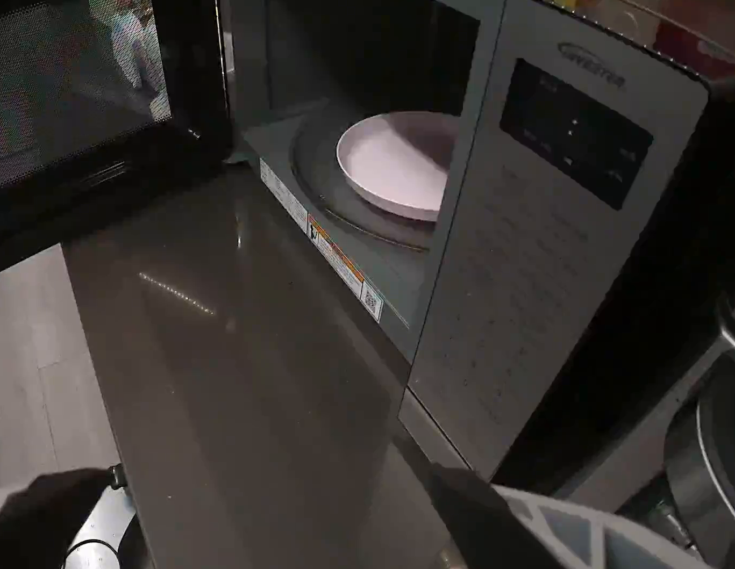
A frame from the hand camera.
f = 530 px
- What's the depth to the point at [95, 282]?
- That's 48.4 centimetres.
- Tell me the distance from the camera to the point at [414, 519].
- I'd say 35.3 centimetres.
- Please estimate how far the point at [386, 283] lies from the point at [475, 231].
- roughly 19.6 centimetres
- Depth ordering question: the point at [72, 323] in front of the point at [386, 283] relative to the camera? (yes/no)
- no
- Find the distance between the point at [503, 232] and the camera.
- 24.0 centimetres or so.
